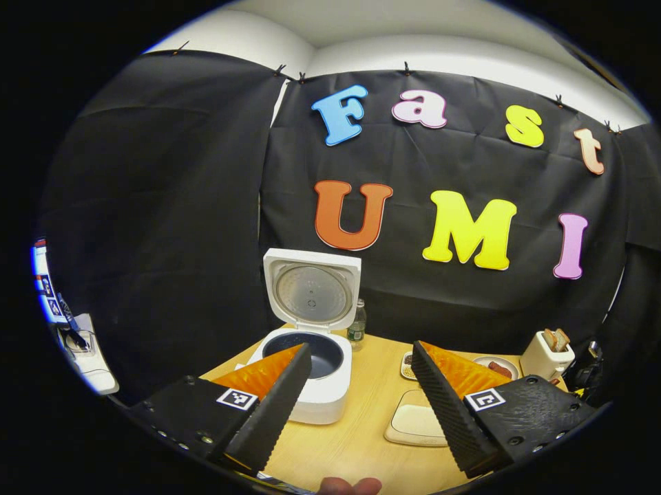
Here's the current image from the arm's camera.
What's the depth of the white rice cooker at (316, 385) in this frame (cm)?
31.9

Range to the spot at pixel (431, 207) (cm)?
69.1

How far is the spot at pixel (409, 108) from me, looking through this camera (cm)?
66.0

